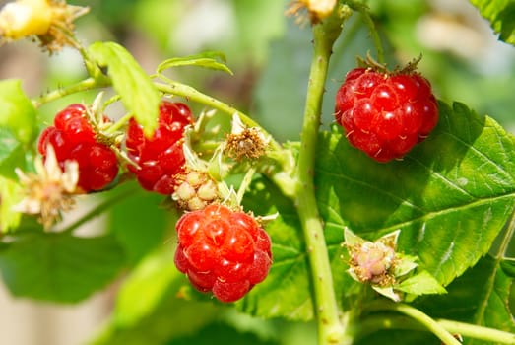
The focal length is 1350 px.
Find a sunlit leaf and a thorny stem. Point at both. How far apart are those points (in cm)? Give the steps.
Sunlit leaf: at (390, 200), depth ≈ 26.8 cm
Thorny stem: at (248, 121), depth ≈ 25.1 cm
Difference across the image ≈ 3.2 cm
Depth difference = 26.8 - 25.1 = 1.7 cm
Straight-line distance = √(difference across the image² + depth difference²) = √(3.2² + 1.7²) = 3.6 cm
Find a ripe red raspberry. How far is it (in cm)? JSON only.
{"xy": [385, 111], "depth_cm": 25.1}
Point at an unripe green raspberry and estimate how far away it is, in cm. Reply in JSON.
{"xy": [195, 190], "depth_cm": 24.6}
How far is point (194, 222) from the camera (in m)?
0.240
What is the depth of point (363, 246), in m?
0.255
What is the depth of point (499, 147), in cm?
26.4
